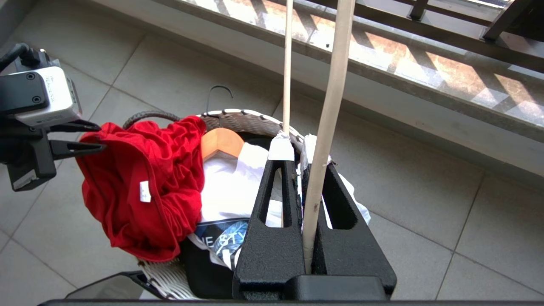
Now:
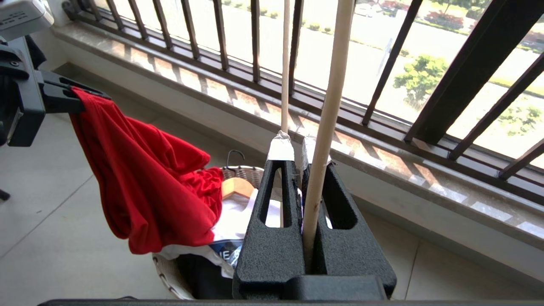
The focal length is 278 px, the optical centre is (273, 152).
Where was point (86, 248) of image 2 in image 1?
hidden
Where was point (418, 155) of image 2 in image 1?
[504, 60]
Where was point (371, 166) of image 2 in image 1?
[422, 86]
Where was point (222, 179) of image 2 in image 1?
[202, 133]
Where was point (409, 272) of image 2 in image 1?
[466, 213]
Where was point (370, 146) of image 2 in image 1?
[422, 53]
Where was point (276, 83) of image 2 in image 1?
out of view
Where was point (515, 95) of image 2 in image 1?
out of view
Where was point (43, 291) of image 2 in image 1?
[70, 242]
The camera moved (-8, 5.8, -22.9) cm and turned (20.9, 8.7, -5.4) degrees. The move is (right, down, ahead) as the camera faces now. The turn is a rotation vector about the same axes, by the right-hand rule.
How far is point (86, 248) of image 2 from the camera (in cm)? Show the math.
Same point in image 1: hidden, so can't triangulate
Depth by eye ≈ 90.3 cm
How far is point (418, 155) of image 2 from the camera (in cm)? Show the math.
Same point in image 1: (504, 60)
Lens distortion: small
With the camera's turn undone = (504, 60) rotated by (-20.9, -8.7, 5.4) degrees = (436, 186)
Shift in y = 186 - 155 = 31 px
Pixels from centre = 186 - 152 = 34 px
Depth = (focal length * move down - pixels from centre * move ahead) / shift = (278 * 5.8 - 34 * (-22.9)) / 31 = (1612.4 - (-778.6)) / 31 = 2391 / 31 = 77.1 cm
